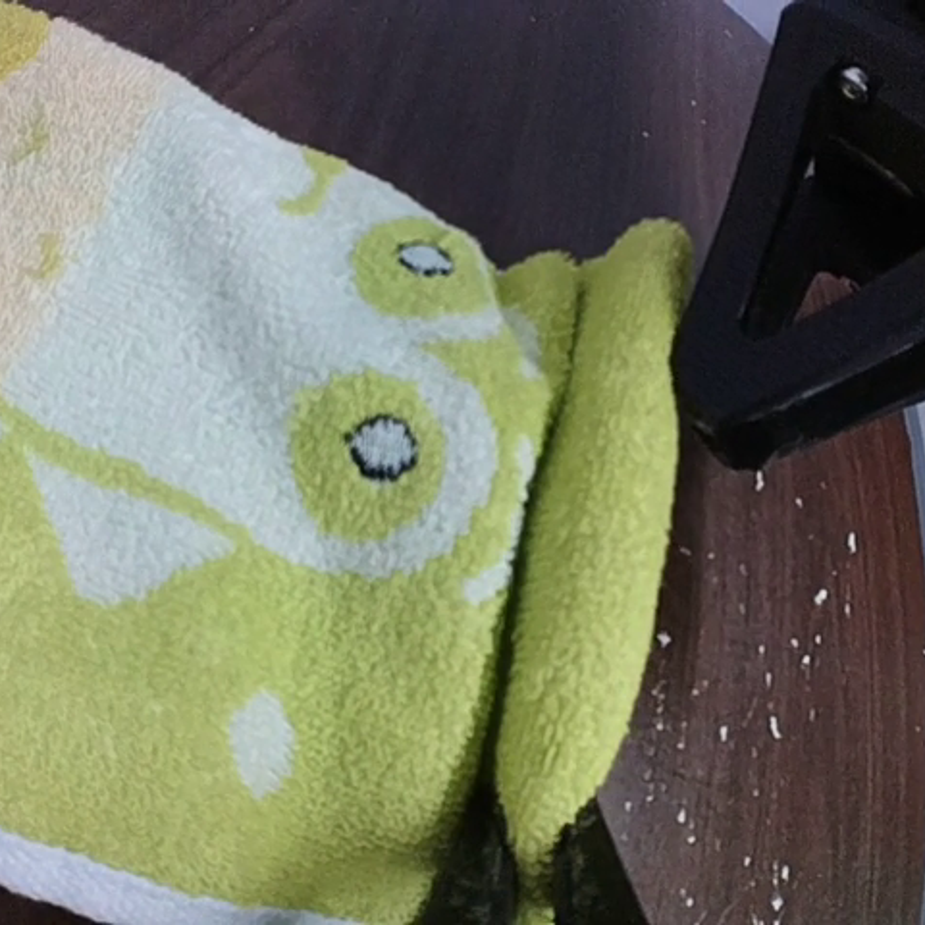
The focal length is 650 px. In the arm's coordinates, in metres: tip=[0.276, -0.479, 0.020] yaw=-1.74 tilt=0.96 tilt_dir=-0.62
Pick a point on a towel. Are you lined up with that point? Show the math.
Towel: at (255, 463)
Where the gripper would land, going straight down: (491, 809)
Gap right in the image ≈ -0.049 m
Gap up in the image ≈ 0.048 m
Image right, in the arm's axes = (cos(yaw), sin(yaw)) = (cos(-1.74), sin(-1.74)) = (-0.168, -0.986)
Image up, in the arm's axes = (-sin(yaw), cos(yaw)) = (0.986, -0.168)
Move = gap right · image right + gap up · image up = -0.049 · (-0.168, -0.986) + 0.048 · (0.986, -0.168) = (0.056, 0.040) m
Goal = tip + move = (0.276, -0.479) + (0.056, 0.040) = (0.332, -0.439) m
Distance to move = √(0.056² + 0.040²) = 0.069 m
Lined up (within 0.02 m)? 0.069 ≥ 0.02, so no
